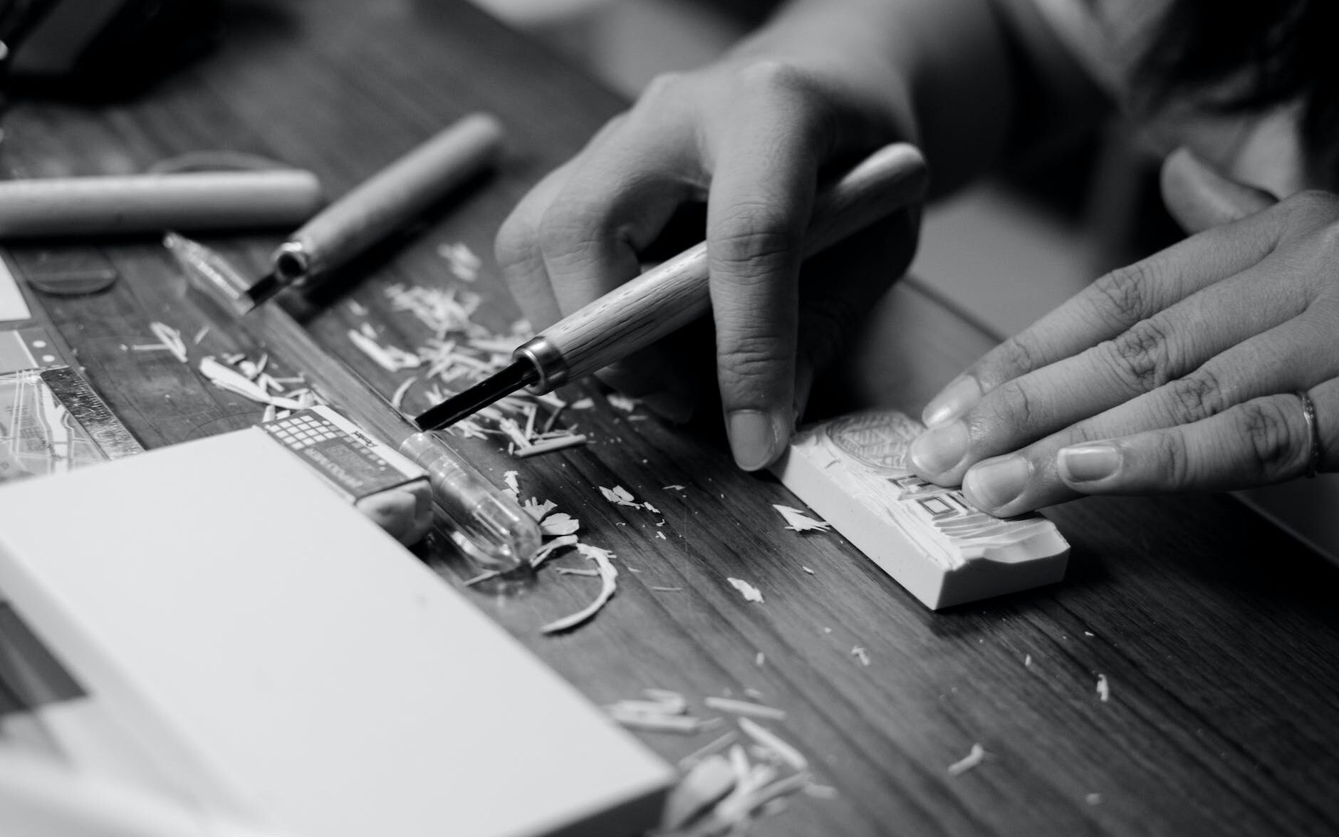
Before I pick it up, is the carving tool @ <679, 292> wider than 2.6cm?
No

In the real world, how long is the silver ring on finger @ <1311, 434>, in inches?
The overall length of the silver ring on finger @ <1311, 434> works out to 0.7in.

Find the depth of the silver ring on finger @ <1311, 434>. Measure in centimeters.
Relative to the camera, the silver ring on finger @ <1311, 434> sits at a depth of 37.4cm.

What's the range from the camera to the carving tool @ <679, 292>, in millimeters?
The estimated depth of the carving tool @ <679, 292> from the camera is 400mm.

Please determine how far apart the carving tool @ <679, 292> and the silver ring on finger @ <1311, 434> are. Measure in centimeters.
Between the carving tool @ <679, 292> and the silver ring on finger @ <1311, 434>, the distance is 13.6cm.

